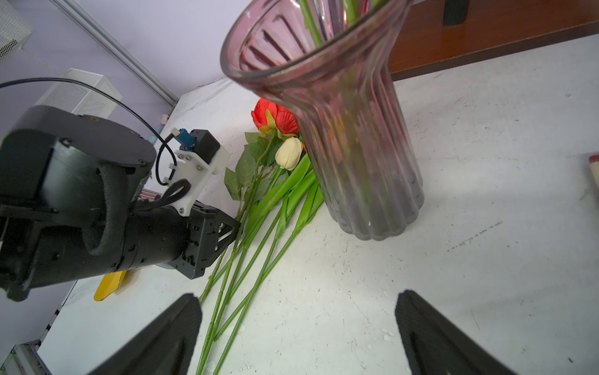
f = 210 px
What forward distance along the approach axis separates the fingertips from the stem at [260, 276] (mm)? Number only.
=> 135
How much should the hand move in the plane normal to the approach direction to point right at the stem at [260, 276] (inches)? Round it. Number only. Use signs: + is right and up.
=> -2, -5
